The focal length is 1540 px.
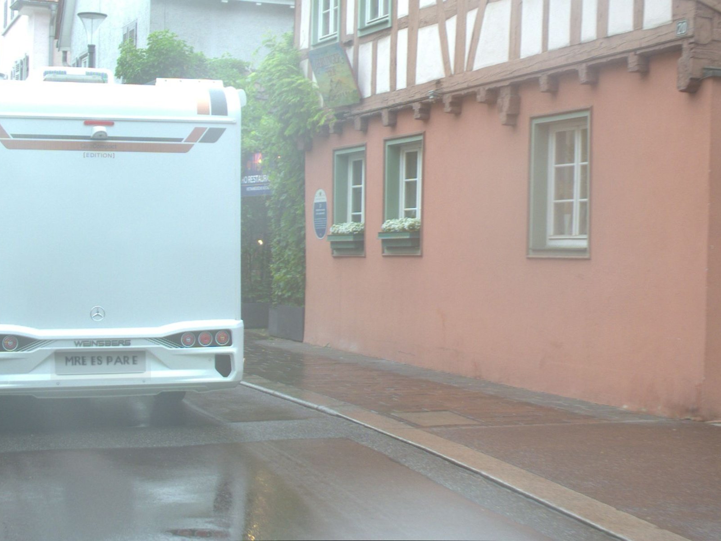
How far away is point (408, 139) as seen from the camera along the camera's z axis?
17.5m

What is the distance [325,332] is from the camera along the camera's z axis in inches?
787

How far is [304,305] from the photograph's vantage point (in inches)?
825

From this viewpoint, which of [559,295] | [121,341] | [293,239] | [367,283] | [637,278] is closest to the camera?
[121,341]

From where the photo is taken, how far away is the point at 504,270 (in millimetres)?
15284

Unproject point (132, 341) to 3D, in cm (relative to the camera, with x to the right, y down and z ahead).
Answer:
(-165, 51, 1120)

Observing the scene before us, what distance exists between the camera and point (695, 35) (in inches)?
476

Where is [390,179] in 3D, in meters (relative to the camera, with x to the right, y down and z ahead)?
(0.35, -1.05, 17.89)

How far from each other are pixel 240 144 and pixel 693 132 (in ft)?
12.0

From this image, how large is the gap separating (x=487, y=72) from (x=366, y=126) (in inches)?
137

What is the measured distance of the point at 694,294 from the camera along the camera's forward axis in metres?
12.3

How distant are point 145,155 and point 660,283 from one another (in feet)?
14.5

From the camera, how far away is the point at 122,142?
441 inches

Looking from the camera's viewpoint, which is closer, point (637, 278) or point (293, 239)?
point (637, 278)

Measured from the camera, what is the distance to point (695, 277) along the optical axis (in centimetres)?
1228

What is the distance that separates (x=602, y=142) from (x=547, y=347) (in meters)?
2.01

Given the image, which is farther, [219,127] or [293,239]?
[293,239]

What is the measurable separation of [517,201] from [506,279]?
0.79 m

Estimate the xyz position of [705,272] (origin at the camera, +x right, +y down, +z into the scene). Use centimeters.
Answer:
(273, 1, 1220)

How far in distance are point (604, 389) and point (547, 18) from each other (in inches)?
136

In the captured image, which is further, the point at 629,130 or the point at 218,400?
the point at 629,130

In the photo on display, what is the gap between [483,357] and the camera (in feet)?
51.4

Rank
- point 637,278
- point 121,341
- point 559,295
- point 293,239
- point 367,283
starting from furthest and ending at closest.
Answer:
point 293,239, point 367,283, point 559,295, point 637,278, point 121,341
